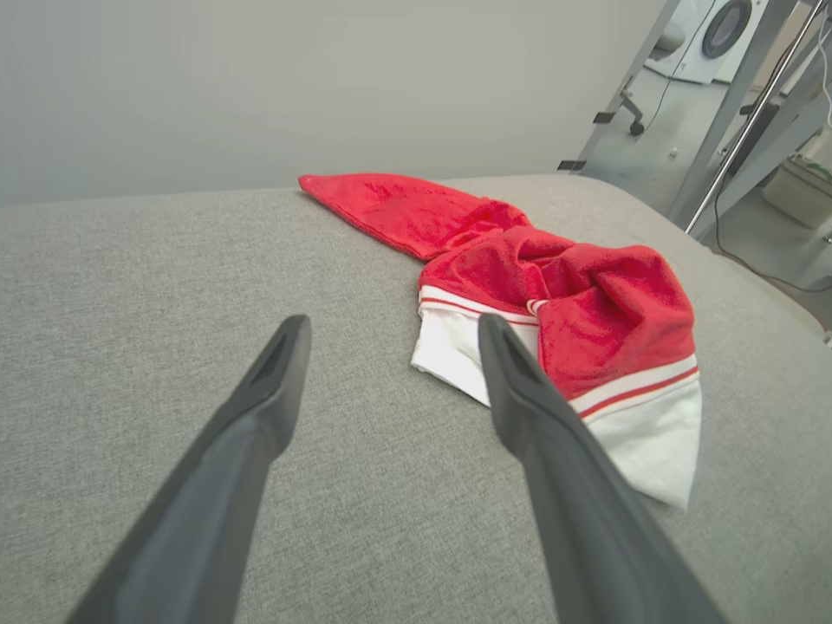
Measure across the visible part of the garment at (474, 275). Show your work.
Physical span ≈ 34.4 cm
Endpoints: (299, 179), (700, 400)
Apparent span = √((700 - 299)² + (400 - 179)²) = 458 px
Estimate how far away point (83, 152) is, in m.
0.488
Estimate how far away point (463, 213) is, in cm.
35.2
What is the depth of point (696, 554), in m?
0.220
